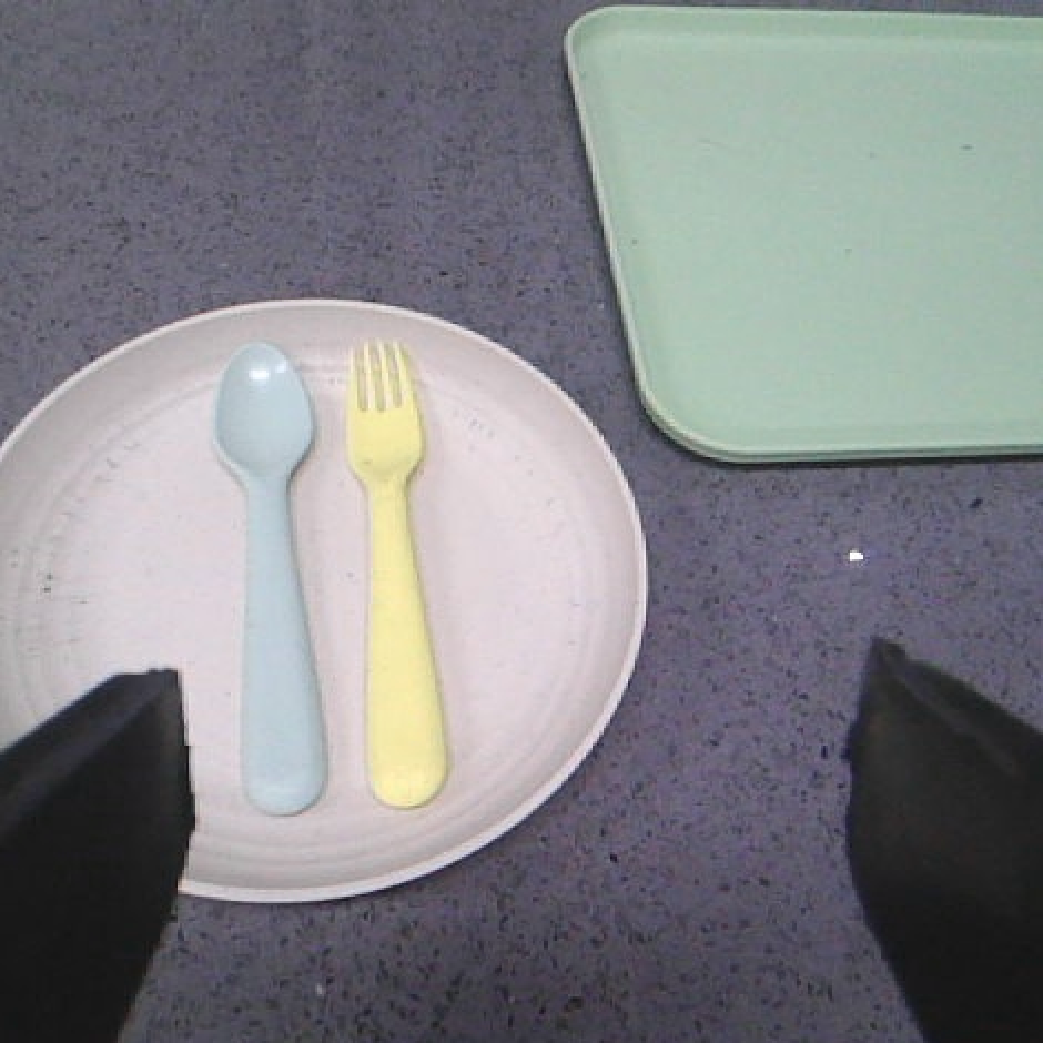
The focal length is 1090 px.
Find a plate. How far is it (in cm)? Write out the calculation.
Location: (98, 544)
Endpoints: (34, 409), (570, 772)
Apparent size = √((570 − 34)² + (772 − 409)²) = 647 px
Real size ≈ 19.7 cm
Distance from the camera = focal length × real size / apparent size = 1090 × 19.7 / 647 = 33.2 cm
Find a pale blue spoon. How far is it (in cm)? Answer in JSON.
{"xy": [260, 411], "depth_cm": 36.8}
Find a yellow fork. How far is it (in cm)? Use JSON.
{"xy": [385, 438], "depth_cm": 37.2}
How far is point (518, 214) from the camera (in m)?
0.454
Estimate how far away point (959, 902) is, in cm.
9.1
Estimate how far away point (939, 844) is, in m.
0.095
